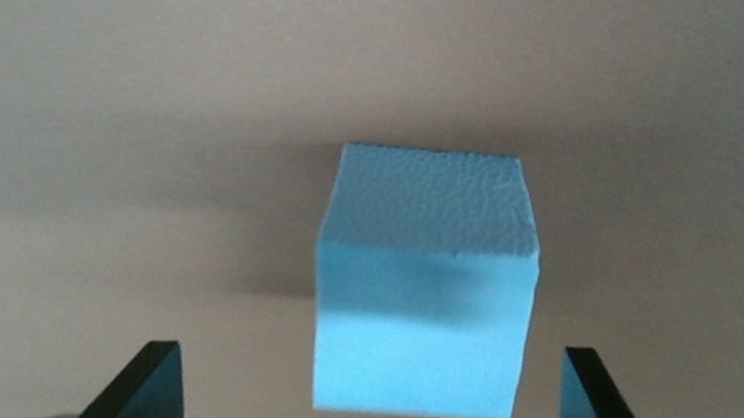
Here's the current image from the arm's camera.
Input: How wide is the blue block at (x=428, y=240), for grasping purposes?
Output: 5.4 cm wide.
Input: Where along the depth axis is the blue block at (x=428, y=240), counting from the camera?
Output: It's roughly 16.3 cm from the lens.
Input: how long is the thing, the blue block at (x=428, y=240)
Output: 7.8 cm.
